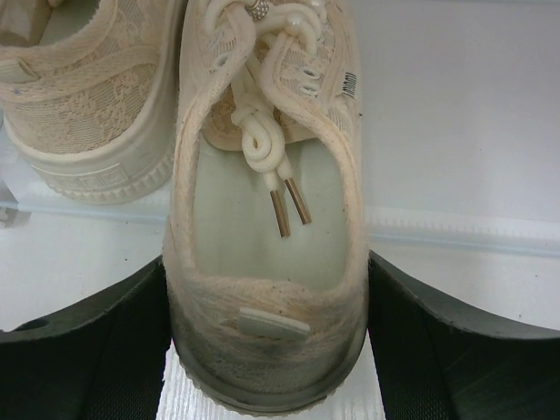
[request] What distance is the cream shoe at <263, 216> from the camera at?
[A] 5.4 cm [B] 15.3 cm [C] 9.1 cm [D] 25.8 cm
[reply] B
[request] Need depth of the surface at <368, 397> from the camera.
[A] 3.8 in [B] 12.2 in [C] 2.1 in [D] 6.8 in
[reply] D
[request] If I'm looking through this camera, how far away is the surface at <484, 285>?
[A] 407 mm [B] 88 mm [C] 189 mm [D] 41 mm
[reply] C
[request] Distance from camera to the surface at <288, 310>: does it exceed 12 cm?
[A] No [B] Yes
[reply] A
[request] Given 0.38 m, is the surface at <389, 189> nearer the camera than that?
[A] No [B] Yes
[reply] B
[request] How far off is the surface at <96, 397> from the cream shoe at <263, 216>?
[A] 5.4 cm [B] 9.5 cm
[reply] B
